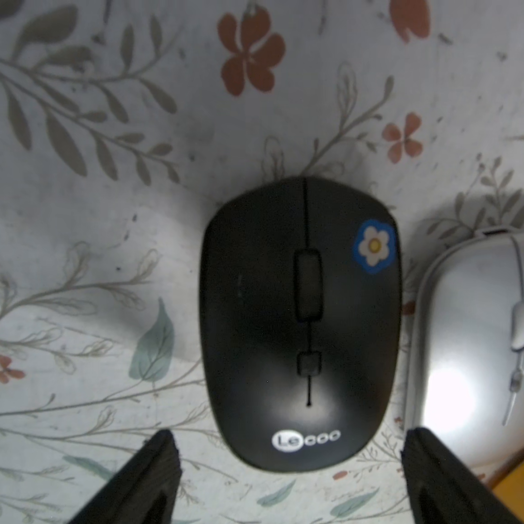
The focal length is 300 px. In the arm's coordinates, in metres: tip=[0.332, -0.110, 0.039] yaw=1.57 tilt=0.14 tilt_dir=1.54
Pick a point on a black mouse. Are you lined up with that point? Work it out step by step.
Black mouse: at (299, 281)
Spot straight below the gripper: (287, 443)
Gap right in the image: about 0.004 m
Gap up in the image: about 0.052 m
Image right, in the arm's axes = (cos(yaw), sin(yaw)) = (cos(1.57), sin(1.57)) = (0.001, 1.000)
Image up, in the arm's axes = (-sin(yaw), cos(yaw)) = (-1.000, 0.001)
Move = gap right * image right + gap up * image up = 0.004 * (0.001, 1.000) + 0.052 * (-1.000, 0.001) = (-0.052, 0.004) m
New position = tip + move = (0.332, -0.110) + (-0.052, 0.004) = (0.280, -0.106) m
Distance to move = sqrt((-0.052)^2 + 0.004^2) = 0.052 m
Lined up (within 0.02 m)? 0.052 >= 0.02, so no
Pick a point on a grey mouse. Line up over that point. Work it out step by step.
Grey mouse: at (502, 300)
Spot straight below the gripper: (287, 443)
Gap right in the image: about 0.065 m
Gap up in the image: about 0.040 m
Image right, in the arm's axes = (cos(yaw), sin(yaw)) = (cos(1.57), sin(1.57)) = (0.001, 1.000)
Image up, in the arm's axes = (-sin(yaw), cos(yaw)) = (-1.000, 0.001)
Move = gap right * image right + gap up * image up = 0.065 * (0.001, 1.000) + 0.040 * (-1.000, 0.001) = (-0.040, 0.065) m
New position = tip + move = (0.332, -0.110) + (-0.040, 0.065) = (0.292, -0.045) m
Distance to move = sqrt((-0.040)^2 + 0.065^2) = 0.076 m
Lined up already (within 0.02 m)? 0.076 >= 0.02, so no
